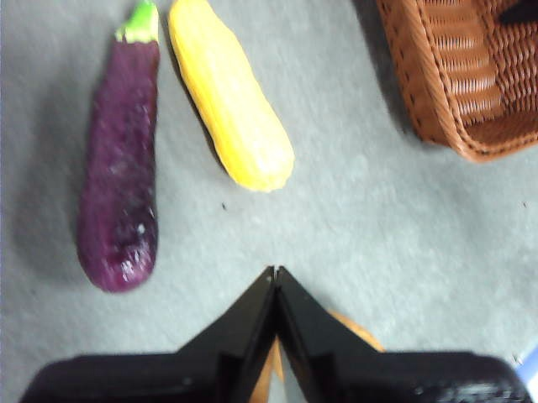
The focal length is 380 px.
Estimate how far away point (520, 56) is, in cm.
39.6
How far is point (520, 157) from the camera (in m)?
0.42
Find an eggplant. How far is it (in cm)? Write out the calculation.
Location: (119, 168)
Endpoints: (116, 292), (119, 30)
Apparent size = √((119 - 116)² + (292 - 30)²) = 262 px
Actual size ≈ 15.3 cm
Distance from the camera = focal length × actual size / apparent size = 380 × 15.3 / 262 = 22.2 cm
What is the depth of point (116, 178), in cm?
20.3
